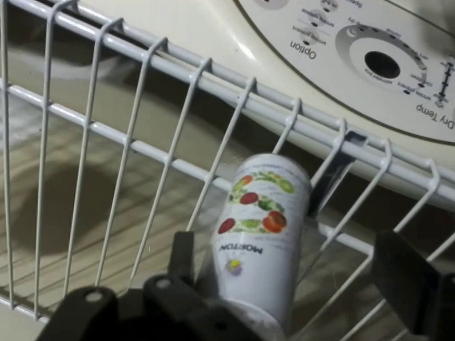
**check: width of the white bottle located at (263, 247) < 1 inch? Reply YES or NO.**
NO

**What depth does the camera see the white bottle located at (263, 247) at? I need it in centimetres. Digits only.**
16.8

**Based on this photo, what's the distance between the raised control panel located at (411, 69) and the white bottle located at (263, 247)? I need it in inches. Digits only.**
11.5

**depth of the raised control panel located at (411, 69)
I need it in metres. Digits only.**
0.373

